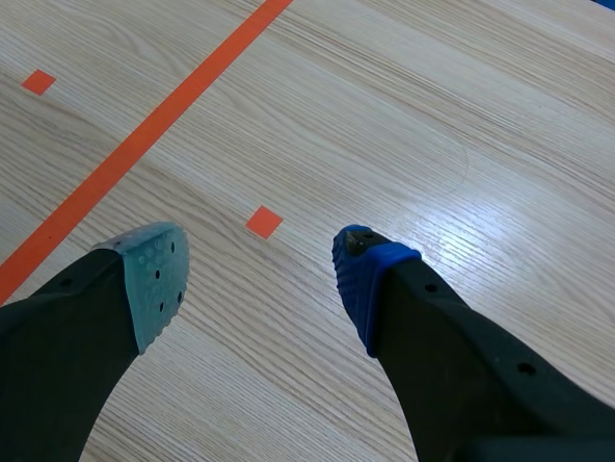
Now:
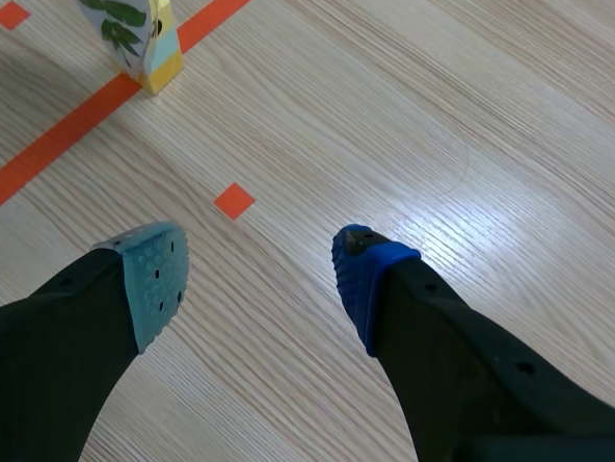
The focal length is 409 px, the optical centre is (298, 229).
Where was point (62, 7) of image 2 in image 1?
[84, 70]
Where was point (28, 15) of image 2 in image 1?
[54, 80]
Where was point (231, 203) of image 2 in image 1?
[261, 225]
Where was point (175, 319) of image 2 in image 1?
[226, 336]
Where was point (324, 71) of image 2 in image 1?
[326, 97]
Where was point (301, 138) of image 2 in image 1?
[315, 159]
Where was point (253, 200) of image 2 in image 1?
[282, 219]
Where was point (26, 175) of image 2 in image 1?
[70, 221]
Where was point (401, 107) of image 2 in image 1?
[399, 121]
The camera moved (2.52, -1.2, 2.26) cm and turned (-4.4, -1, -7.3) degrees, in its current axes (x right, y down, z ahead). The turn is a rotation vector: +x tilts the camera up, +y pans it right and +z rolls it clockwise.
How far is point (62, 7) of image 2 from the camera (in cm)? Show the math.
In image 1: (84, 70)
Lens distortion: small
Without the rotation = (84, 70) rotated by (4.4, 1, 7.3) degrees = (110, 8)
Parallax in x = 110 - 62 = 48 px
Pixels from centre = 110 - 298 = -188 px
Depth = (focal length * move right - pixels from centre * move ahead) / parallax = (409 * 2.52 - (-188) * 2.26) / 48 = (1030.68 - (-424.88)) / 48 = 1455.56 / 48 = 30.3 cm
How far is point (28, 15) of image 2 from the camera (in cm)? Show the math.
In image 1: (54, 80)
Lens distortion: small
Without the rotation = (54, 80) rotated by (4.4, 1, 7.3) degrees = (79, 15)
Parallax in x = 79 - 28 = 51 px
Pixels from centre = 79 - 298 = -219 px
Depth = (focal length * move right - pixels from centre * move ahead) / parallax = (409 * 2.52 - (-219) * 2.26) / 51 = (1030.68 - (-494.94)) / 51 = 1525.62 / 51 = 29.9 cm
